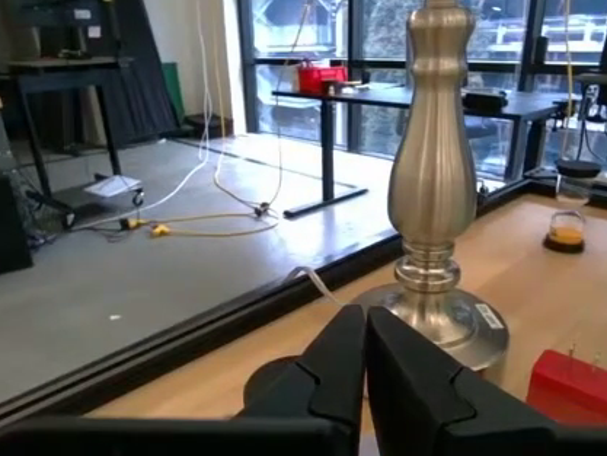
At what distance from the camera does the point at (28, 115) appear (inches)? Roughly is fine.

119 inches.

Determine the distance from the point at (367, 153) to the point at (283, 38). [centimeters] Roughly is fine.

138 centimeters.

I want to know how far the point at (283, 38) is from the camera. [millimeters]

4505 millimeters.

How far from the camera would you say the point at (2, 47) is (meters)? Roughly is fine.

3.35 meters.

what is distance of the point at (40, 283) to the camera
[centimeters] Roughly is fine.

233 centimeters.

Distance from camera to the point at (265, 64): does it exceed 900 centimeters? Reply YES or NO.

NO.

